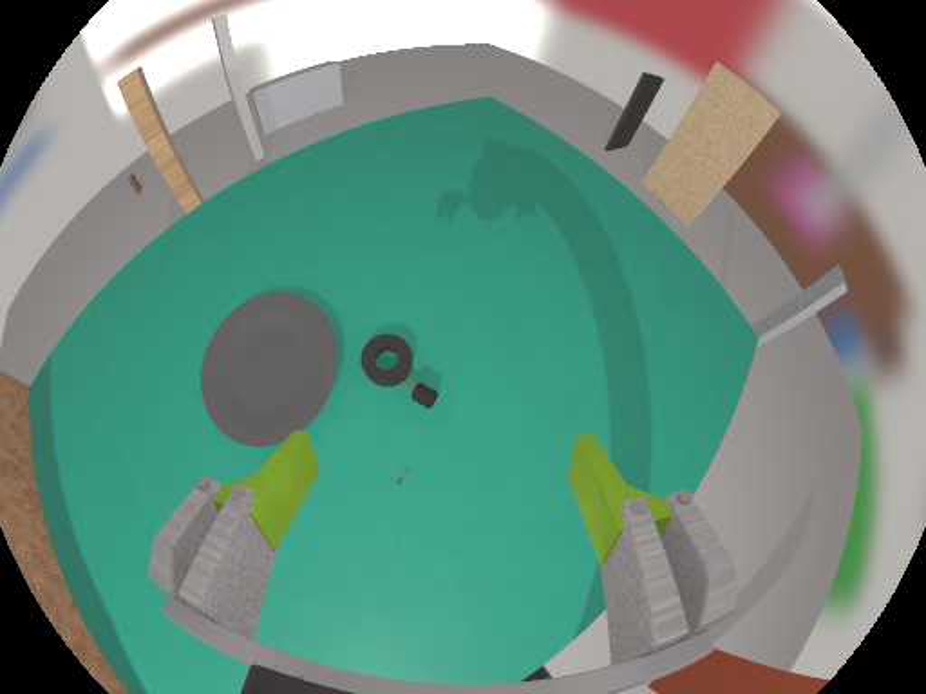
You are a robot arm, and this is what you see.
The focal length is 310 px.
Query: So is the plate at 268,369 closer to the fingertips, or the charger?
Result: charger
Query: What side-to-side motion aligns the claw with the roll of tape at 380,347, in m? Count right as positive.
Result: -0.101
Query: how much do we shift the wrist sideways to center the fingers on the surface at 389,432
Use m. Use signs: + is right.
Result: -0.085
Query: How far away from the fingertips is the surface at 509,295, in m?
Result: 0.393
